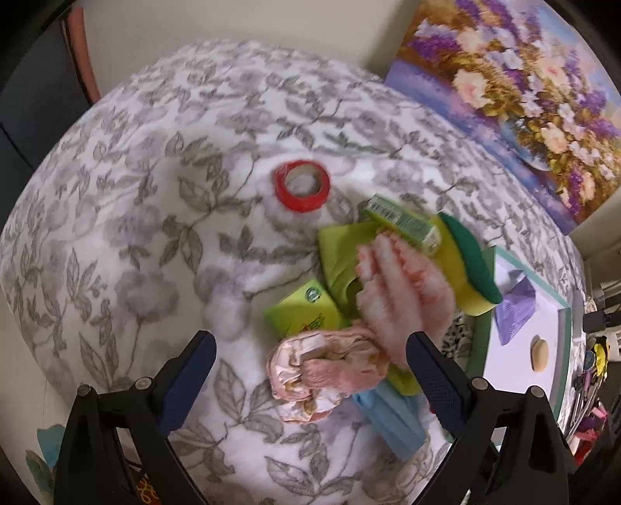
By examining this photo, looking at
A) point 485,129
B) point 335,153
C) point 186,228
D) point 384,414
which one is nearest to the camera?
point 384,414

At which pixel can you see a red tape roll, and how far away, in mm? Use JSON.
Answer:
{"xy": [302, 185], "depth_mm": 234}

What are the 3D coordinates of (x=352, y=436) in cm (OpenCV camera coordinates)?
(3.7, 14.8, 16.7)

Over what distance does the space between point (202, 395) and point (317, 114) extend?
349 mm

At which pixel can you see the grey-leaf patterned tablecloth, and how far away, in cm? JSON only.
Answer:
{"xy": [148, 218], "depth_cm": 19.7}

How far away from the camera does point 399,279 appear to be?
16.0 cm

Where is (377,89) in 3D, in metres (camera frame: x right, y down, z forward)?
(0.125, -0.326, 0.335)

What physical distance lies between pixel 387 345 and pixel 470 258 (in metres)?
0.110

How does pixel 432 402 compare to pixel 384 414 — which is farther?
pixel 384 414

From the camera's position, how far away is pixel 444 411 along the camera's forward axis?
6.7 centimetres

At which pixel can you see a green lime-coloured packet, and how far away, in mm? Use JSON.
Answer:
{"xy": [305, 313], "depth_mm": 171}

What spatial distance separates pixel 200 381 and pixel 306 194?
19.5cm

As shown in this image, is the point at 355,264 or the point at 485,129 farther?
the point at 485,129

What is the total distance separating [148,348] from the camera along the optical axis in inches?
6.40

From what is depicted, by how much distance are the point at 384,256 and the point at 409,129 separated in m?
0.264

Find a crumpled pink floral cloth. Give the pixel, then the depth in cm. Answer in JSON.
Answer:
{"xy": [326, 367], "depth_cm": 13.2}

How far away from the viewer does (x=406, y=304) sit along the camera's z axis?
0.494 feet

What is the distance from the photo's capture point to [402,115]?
31.6 centimetres

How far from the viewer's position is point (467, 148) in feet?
1.075

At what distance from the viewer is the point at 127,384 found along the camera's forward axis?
0.483 ft

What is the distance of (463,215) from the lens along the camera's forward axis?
26.6 centimetres
